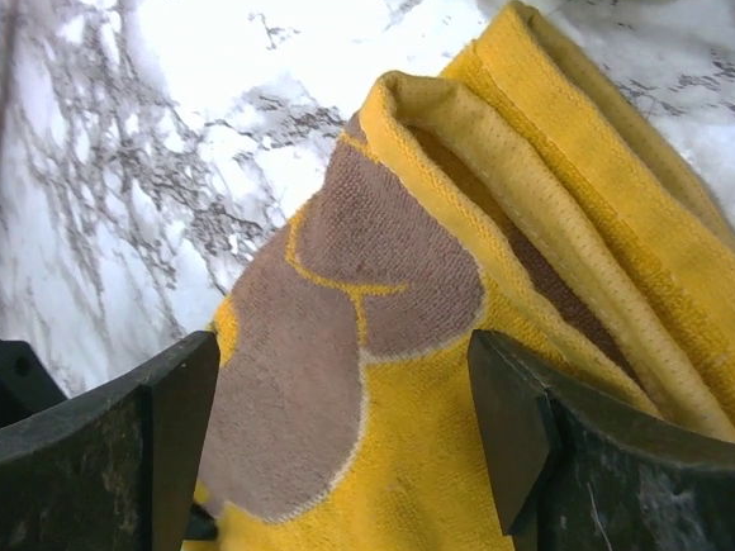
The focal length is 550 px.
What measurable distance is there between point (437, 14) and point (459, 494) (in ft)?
0.463

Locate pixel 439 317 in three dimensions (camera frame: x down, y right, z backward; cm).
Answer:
(1.1, 1.9, -15.0)

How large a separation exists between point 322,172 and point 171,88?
0.117 meters

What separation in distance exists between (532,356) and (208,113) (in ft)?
0.625

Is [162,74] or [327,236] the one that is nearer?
[327,236]

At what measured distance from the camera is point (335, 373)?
0.177 metres

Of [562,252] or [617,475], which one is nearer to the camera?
[617,475]

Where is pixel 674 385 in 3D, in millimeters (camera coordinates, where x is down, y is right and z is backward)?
(23, 63, -112)

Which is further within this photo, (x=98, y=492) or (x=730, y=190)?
(x=730, y=190)

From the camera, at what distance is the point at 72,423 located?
83 millimetres

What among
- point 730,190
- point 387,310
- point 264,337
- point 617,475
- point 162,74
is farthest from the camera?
point 162,74

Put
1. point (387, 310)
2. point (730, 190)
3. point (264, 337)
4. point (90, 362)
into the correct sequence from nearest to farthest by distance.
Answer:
point (730, 190)
point (387, 310)
point (264, 337)
point (90, 362)

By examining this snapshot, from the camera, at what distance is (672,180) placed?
0.119m

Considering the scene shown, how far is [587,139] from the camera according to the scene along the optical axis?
120mm

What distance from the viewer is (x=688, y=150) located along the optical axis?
0.121 m

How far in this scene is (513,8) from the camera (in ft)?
0.413

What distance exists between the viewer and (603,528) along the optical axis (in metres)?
0.069

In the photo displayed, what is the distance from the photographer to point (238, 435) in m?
0.210

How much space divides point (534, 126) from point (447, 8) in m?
0.058

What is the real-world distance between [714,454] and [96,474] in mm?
83

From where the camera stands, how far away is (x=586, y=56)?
0.133 metres

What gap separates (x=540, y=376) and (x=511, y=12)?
83mm

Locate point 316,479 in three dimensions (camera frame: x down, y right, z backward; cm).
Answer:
(7.1, -1.8, -19.0)
